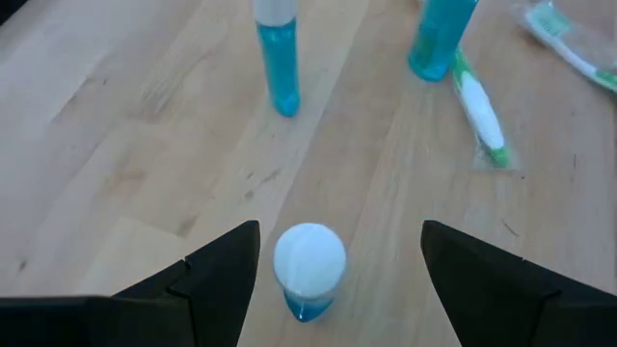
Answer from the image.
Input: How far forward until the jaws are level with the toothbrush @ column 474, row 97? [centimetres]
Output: 12.1
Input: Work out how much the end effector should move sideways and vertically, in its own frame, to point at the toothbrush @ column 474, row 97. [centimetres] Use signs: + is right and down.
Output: (10.1, -3.4)
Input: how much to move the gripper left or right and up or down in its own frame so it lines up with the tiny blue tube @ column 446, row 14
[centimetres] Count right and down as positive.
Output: (6.9, -8.3)
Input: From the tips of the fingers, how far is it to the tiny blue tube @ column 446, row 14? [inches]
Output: 6.0
